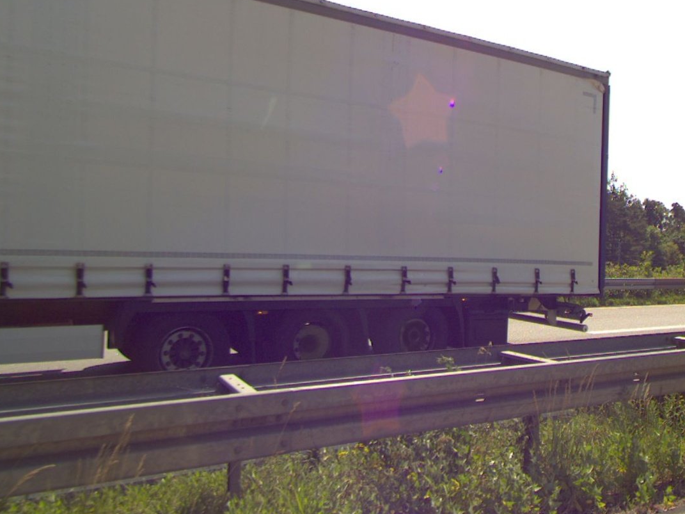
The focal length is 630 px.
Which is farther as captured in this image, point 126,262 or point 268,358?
point 268,358

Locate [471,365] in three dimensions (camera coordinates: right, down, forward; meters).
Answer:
(0.93, 0.74, 4.46)

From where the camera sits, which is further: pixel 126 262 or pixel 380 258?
pixel 380 258

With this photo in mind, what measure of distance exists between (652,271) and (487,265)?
10.0 feet

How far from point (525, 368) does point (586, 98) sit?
5554 mm

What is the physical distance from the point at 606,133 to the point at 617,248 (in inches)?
63.5

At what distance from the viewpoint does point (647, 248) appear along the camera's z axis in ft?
29.6

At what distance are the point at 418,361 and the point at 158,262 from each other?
2.99 m

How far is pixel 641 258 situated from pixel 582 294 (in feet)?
4.22

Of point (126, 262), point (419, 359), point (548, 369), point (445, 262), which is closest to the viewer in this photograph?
point (548, 369)

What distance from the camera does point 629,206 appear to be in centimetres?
883

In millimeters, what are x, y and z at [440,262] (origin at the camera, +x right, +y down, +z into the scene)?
(1192, 67, 7490)

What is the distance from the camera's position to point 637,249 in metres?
8.95

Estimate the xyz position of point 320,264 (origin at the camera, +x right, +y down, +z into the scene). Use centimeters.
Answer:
(-22, 8, 690)

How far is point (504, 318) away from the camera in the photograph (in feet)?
25.7

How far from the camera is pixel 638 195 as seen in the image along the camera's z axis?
8.92 m

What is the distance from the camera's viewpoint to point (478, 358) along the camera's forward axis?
4.36 meters

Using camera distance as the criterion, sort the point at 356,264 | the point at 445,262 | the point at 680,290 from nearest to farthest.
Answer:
1. the point at 356,264
2. the point at 445,262
3. the point at 680,290

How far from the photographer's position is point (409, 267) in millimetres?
7333

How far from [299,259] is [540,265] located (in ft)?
11.5

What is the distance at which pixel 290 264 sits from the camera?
668 cm

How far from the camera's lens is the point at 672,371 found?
4348 mm

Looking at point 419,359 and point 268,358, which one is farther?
point 268,358
